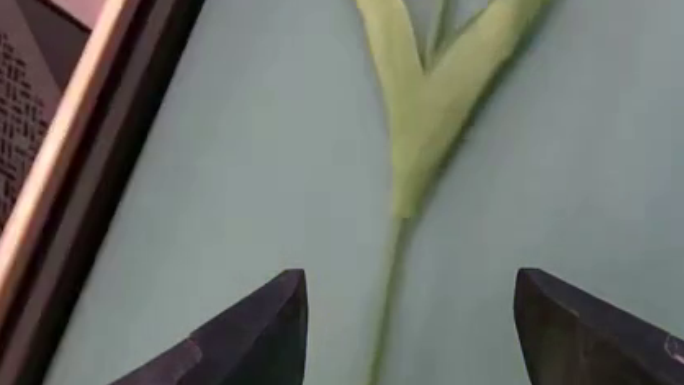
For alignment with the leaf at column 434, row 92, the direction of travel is right.
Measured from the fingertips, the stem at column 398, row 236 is 2.1in away.
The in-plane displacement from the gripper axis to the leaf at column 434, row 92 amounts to 0.4in to the right and 1.3in up.
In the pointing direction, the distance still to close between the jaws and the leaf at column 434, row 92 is 2.3in.
